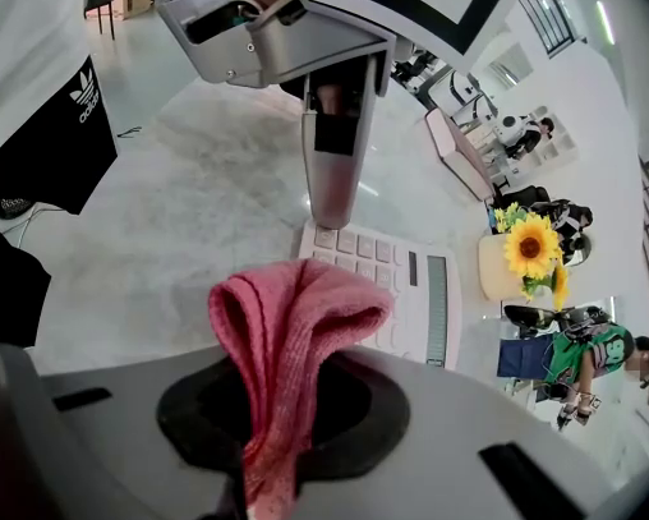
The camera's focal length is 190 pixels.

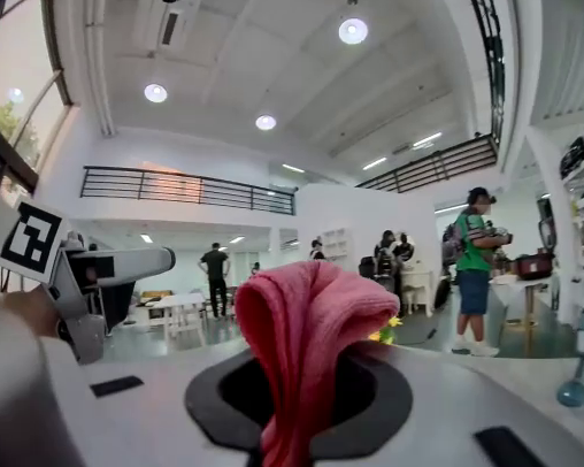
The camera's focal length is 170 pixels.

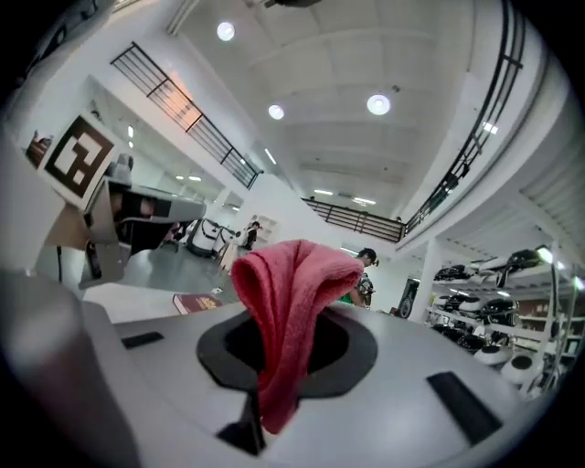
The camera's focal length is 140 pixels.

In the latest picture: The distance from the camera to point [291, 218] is 405cm.
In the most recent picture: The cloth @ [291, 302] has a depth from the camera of 7cm.
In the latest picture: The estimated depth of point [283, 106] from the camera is 384cm.
